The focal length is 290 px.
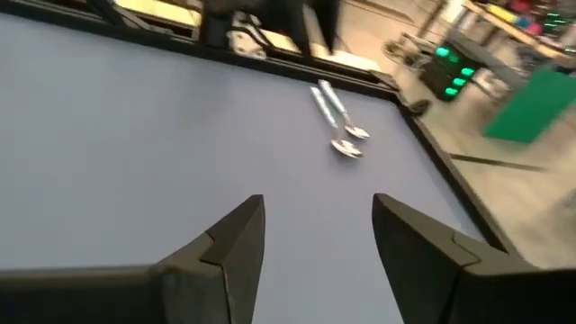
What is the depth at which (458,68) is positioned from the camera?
2.89 metres

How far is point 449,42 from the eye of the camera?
3.00 meters

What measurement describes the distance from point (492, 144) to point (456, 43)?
1.08 metres

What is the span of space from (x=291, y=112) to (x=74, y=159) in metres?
0.28

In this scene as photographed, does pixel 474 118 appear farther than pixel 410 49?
No

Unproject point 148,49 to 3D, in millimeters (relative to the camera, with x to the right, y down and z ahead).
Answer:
(-207, -167, 440)

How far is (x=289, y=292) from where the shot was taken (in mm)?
248

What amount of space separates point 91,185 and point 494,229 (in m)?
0.46

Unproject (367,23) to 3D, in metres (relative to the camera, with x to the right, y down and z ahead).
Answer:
(1.172, -1.992, 4.262)

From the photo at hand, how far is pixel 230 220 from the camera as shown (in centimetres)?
8.3

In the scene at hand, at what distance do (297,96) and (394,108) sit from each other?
0.21 m

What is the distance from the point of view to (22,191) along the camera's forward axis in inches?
9.24

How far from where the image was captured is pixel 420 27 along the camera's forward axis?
395.1cm

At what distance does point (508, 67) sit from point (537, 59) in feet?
0.74

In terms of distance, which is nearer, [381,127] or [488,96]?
[381,127]

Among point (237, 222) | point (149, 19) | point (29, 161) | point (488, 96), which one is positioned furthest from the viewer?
point (488, 96)

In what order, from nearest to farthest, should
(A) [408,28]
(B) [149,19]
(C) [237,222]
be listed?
(C) [237,222]
(B) [149,19]
(A) [408,28]

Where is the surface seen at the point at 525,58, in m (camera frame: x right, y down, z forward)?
(2.232, -0.963, 2.733)

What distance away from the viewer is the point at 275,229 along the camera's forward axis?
28.8 centimetres

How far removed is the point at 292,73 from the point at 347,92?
0.376 feet

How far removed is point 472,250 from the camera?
2.55 inches

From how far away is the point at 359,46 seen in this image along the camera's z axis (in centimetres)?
345.4

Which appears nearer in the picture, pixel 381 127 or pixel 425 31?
pixel 381 127
